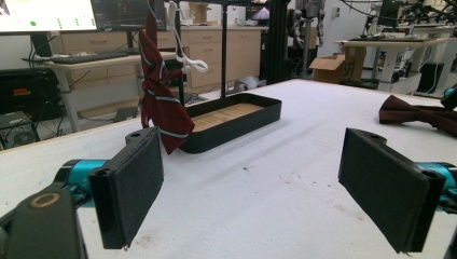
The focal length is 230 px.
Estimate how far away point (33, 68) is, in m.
2.095
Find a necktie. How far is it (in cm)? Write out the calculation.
Position in the image: (164, 110)
Edge pixels: (146, 22), (173, 150)
Apparent span = √((173 - 146)² + (150 - 22)²) = 131 px
True span ≈ 15.1 cm
Distance from the camera = focal length · true span / apparent span = 230 · 15.1 / 131 = 26.5 cm
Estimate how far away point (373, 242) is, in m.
0.173
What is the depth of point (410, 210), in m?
0.064
